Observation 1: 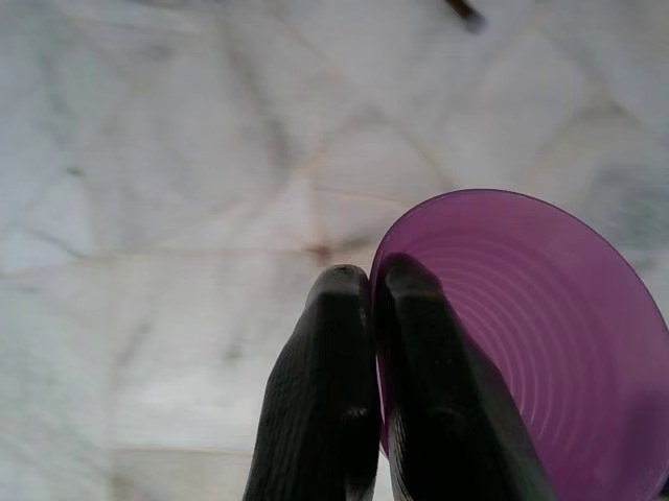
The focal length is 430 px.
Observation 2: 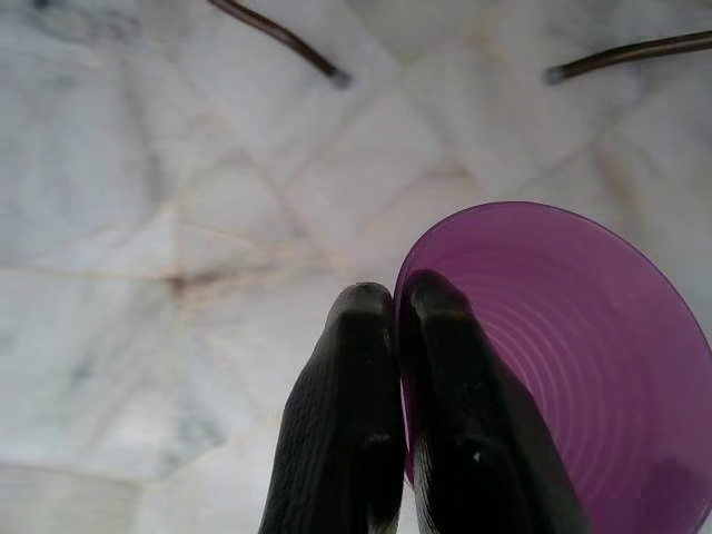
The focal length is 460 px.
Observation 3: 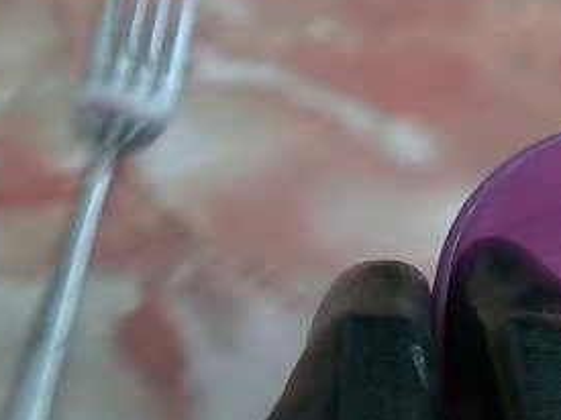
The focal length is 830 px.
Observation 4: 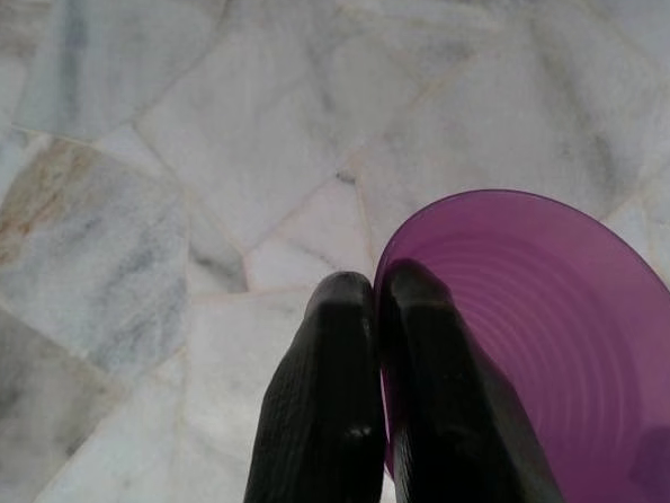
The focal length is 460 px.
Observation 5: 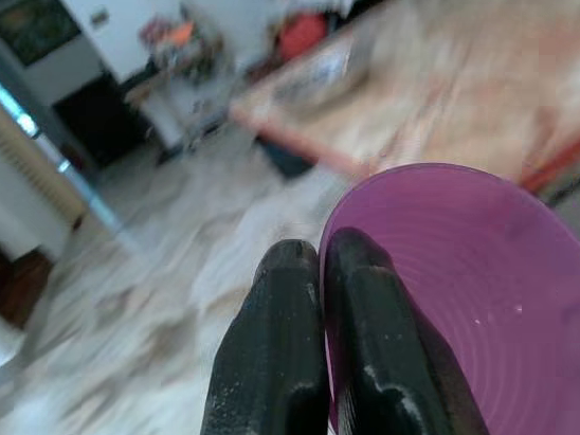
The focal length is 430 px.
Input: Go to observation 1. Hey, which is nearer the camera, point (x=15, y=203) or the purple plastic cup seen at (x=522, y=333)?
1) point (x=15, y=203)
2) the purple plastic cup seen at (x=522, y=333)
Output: 2
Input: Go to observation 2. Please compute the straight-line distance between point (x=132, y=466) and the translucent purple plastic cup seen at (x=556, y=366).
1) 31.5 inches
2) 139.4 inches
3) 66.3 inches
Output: 1
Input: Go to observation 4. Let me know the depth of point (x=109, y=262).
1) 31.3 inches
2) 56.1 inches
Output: 1
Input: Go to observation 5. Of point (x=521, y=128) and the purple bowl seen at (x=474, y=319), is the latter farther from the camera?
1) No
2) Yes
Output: 1
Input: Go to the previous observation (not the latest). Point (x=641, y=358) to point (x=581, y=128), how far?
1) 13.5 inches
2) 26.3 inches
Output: 2
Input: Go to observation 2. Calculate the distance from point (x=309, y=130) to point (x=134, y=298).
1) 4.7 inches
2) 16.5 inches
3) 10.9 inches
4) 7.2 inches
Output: 2
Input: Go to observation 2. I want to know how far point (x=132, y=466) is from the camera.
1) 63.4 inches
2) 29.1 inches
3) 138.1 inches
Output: 2
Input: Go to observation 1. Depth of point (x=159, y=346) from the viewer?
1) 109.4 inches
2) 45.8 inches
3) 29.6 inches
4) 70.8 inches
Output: 3
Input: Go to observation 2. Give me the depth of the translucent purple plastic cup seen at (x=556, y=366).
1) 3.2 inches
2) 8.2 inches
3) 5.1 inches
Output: 3
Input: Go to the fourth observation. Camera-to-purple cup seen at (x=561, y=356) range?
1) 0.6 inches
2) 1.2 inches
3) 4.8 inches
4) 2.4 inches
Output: 3
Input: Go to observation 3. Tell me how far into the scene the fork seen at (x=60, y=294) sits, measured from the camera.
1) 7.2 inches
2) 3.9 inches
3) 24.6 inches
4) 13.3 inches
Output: 1
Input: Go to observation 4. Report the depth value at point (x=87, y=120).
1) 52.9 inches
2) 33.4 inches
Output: 2
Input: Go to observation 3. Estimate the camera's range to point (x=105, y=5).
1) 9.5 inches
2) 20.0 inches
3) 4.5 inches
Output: 1
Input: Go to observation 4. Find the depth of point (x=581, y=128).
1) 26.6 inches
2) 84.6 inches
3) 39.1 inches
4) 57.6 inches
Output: 1
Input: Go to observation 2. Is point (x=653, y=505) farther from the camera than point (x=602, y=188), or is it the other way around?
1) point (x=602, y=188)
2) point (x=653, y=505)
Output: 1
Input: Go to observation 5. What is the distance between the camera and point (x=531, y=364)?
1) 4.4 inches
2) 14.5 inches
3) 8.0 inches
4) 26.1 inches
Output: 1
